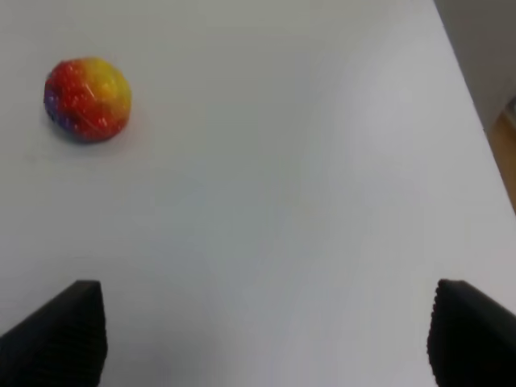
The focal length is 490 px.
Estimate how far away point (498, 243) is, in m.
0.36
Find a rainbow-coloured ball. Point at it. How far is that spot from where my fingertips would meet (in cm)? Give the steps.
Where the fingertips would meet: pixel (269, 316), depth ≈ 12.0 cm
Rainbow-coloured ball: pixel (86, 100), depth ≈ 36.9 cm
Ahead = object depth - fingertip depth = 36.9 - 12.0 = 24.9 cm
Right of the fingertips ≈ -13.2 cm
Down from the fingertips ≈ -10.0 cm
Straight-line distance = √(ahead² + right² + down²) = √(24.9² + (-13.2)² + (-10.0)²) = 29.9 cm
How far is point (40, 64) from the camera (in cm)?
45.0
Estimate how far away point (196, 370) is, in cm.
31.6
